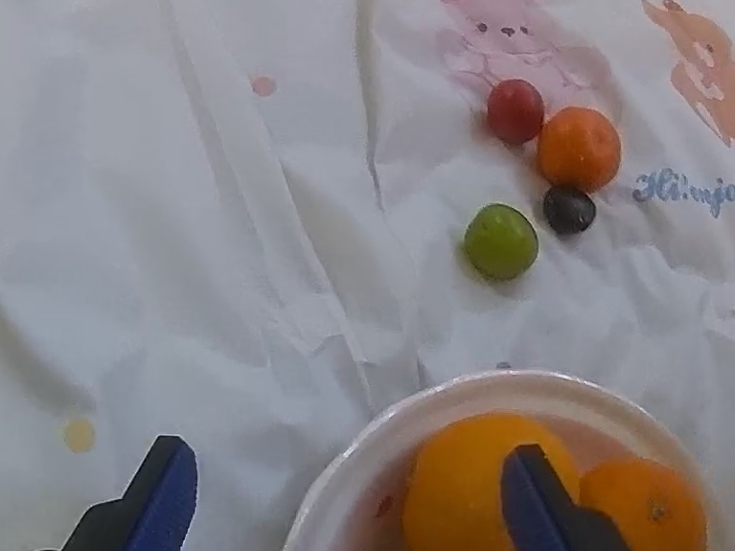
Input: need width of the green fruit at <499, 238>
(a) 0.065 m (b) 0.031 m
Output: (b) 0.031 m
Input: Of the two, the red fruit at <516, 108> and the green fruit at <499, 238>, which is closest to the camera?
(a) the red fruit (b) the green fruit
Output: (b) the green fruit
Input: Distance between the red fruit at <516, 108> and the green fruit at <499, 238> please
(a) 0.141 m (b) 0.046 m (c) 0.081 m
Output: (c) 0.081 m
